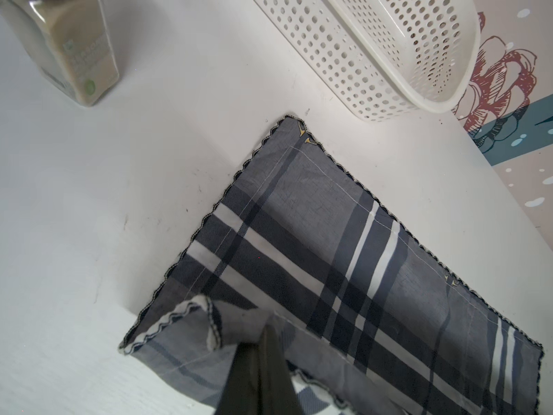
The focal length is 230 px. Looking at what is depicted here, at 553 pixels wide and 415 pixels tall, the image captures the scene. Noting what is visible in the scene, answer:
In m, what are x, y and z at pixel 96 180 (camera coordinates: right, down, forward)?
(-0.148, -0.020, 0.178)

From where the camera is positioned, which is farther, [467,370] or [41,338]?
[467,370]

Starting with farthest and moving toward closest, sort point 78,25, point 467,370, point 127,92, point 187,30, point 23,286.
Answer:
point 467,370
point 187,30
point 127,92
point 23,286
point 78,25

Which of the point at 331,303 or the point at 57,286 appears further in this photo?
the point at 331,303

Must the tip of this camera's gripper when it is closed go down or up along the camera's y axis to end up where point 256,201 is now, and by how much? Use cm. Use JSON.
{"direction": "up", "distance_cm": 5.5}

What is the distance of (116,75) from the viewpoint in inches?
7.34

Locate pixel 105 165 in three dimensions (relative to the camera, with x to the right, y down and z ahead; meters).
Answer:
(-0.143, -0.033, 0.183)

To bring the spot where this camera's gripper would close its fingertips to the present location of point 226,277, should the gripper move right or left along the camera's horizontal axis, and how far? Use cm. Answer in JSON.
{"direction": "left", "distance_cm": 4.0}

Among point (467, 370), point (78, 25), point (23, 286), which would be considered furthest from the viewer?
point (467, 370)

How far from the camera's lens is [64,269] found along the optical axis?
0.533ft

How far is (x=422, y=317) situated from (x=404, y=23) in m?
0.41

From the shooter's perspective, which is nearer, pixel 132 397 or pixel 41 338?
pixel 41 338

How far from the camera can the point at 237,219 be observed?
226 millimetres

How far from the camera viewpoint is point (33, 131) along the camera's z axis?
0.16 meters

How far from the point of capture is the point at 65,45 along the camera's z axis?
128mm

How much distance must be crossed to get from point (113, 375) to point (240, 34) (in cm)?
32.9

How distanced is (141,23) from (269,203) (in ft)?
0.68

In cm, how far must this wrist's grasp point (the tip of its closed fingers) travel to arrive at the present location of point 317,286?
16.8

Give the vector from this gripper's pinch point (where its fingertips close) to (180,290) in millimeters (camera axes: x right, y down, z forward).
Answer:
(-76, 18, 100)

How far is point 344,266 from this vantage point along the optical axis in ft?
0.90

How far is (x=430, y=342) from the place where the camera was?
1.058ft

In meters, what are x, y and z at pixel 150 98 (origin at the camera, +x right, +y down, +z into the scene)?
(-0.118, -0.095, 0.207)

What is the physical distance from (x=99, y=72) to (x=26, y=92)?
6.0cm

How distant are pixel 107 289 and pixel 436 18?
0.52 metres

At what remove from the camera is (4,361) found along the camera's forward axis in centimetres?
14.2

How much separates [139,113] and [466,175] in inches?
20.29

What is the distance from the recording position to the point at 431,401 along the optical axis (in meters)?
0.30
